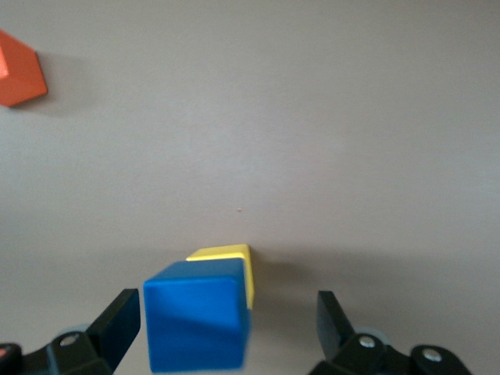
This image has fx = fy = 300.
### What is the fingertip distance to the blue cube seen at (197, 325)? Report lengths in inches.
0.9 inches

